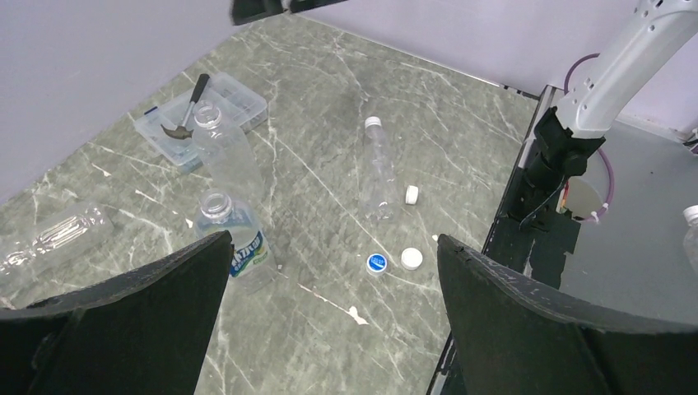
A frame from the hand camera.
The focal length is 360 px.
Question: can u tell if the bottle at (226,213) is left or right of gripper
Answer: Left, that's it.

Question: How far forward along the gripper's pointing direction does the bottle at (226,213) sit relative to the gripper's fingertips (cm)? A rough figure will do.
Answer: The bottle at (226,213): 14 cm.

